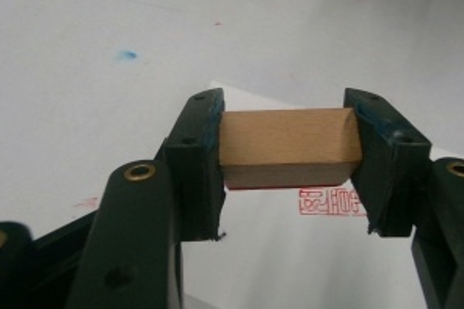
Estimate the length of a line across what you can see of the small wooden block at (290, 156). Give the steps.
True span ~ 2.1 cm
Edge pixels: (289, 109), (291, 186)
Span in the image = sqrt((291 - 289)**2 + (186 - 109)**2) = 77 px
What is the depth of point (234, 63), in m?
0.20
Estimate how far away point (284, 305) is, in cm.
14.1
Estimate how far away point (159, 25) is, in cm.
22.3
